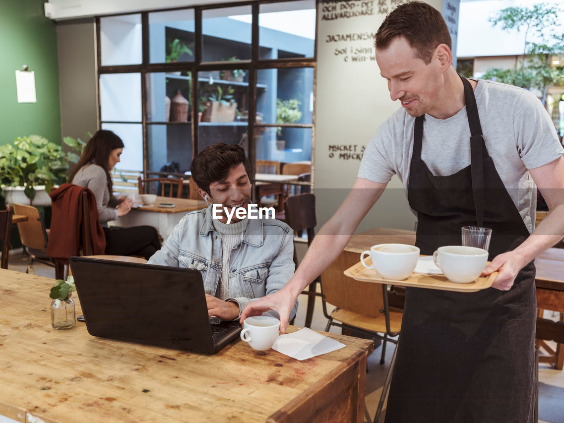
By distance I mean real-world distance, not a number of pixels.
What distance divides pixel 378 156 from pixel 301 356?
63 centimetres

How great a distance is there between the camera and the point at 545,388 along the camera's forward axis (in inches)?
117

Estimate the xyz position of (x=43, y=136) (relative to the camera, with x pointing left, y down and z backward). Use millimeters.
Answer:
(2828, -890, -6390)

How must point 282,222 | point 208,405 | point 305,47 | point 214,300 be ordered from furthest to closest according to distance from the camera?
1. point 305,47
2. point 282,222
3. point 214,300
4. point 208,405

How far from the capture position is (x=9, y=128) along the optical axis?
5.99 meters

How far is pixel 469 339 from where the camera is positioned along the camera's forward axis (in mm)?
1497

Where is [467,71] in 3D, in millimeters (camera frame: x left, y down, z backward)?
(-3637, -2751, -10374)

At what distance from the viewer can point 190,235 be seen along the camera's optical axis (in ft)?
6.14

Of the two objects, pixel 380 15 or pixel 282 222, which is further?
pixel 380 15

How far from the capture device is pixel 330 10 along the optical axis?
15.6ft

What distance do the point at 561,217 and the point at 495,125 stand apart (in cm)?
30

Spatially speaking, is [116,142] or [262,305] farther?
[116,142]

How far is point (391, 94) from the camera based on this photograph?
139 centimetres

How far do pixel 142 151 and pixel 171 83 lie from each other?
898 millimetres

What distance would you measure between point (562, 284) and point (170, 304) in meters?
1.80

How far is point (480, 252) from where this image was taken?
1.16 metres

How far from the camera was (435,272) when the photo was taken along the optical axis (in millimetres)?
1223

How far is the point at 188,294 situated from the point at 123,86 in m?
5.44

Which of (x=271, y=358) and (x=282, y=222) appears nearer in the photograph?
(x=271, y=358)

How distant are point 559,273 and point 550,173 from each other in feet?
4.38

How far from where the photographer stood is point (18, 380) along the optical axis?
46.5 inches

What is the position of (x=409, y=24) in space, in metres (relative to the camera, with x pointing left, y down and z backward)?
(-0.30, -0.45, -1.26)

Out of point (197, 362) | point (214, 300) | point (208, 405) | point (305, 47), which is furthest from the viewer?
point (305, 47)
